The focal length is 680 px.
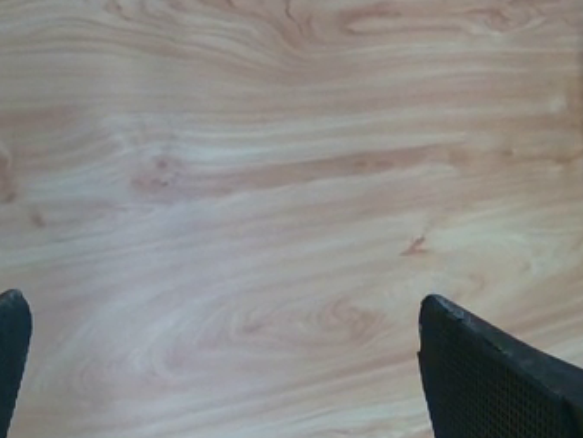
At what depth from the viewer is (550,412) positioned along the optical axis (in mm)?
91

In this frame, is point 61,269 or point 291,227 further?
point 291,227

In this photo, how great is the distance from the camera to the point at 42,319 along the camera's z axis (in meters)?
0.359

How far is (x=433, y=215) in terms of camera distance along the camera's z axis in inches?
19.48

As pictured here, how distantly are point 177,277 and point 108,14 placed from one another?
0.514 ft

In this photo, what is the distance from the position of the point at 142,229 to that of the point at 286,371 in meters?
0.134

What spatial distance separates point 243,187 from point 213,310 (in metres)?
0.078

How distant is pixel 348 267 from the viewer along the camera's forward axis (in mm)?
459

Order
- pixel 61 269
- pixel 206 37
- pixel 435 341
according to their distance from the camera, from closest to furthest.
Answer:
pixel 435 341
pixel 61 269
pixel 206 37

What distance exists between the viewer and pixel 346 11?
0.452 metres

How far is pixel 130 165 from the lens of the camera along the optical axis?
38.2cm

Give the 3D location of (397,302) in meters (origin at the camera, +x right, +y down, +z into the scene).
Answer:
(0.072, 0.058, 0.481)

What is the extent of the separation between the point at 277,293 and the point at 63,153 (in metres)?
0.160

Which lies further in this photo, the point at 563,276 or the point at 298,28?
the point at 563,276

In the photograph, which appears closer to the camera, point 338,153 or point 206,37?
point 206,37

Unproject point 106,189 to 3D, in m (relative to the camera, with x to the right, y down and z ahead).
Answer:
(-0.105, -0.017, 0.375)

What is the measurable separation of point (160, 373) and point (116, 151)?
0.435ft

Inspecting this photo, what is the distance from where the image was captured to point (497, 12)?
51.9 centimetres

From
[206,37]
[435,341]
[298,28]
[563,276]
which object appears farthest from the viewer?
[563,276]

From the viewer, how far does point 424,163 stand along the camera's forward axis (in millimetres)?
489

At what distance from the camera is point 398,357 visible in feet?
1.587

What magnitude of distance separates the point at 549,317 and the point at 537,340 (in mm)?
21

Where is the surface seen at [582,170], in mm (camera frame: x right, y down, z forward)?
(234, -39, 571)
